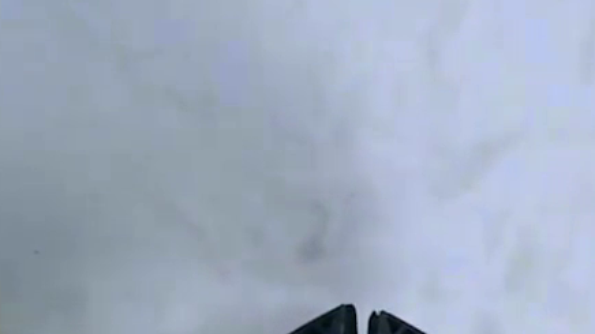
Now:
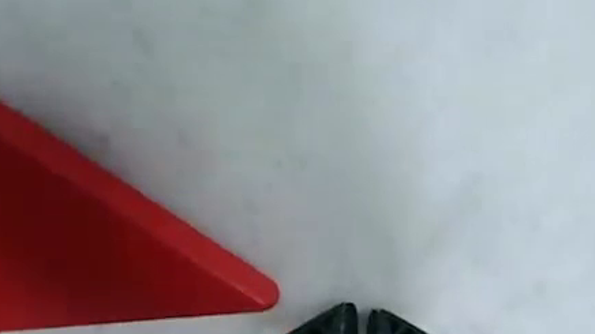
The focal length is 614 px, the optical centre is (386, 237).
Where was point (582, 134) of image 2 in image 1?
out of view
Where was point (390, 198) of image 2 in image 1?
out of view
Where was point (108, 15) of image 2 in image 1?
out of view
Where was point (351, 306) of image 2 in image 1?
on the gripper
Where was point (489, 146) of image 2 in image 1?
out of view
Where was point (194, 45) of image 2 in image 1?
out of view
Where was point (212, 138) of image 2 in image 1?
out of view
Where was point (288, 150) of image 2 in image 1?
out of view
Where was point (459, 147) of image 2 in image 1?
out of view
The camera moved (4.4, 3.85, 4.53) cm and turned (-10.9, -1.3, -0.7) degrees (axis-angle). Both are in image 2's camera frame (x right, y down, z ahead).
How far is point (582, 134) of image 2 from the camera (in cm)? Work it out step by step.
In image 1: out of view, so can't triangulate
Depth ≈ 9.9 cm
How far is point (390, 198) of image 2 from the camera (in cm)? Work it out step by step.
In image 1: out of view, so can't triangulate
Depth ≈ 10.6 cm
